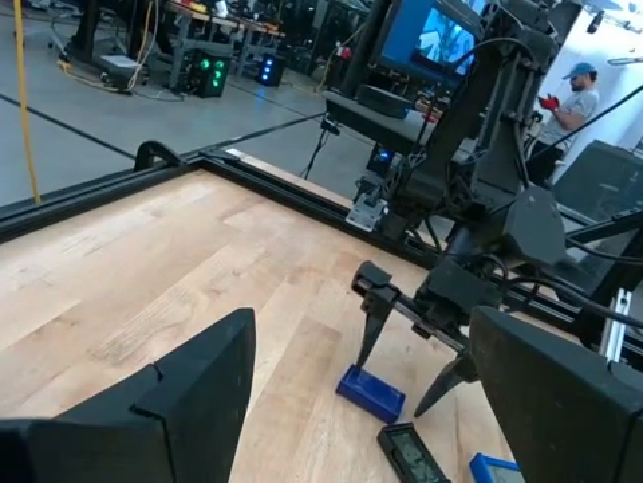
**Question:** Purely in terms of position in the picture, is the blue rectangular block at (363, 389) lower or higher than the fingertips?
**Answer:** In the picture, the blue rectangular block at (363, 389) appears lower than the fingertips.

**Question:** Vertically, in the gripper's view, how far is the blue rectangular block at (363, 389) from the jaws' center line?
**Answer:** Move 21.0 centimeters down.

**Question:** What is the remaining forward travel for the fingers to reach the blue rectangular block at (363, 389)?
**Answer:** Roughly 24.0 centimeters ahead of the tips.

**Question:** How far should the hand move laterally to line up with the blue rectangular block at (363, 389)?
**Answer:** 2.9 centimeters to the right, more or less.

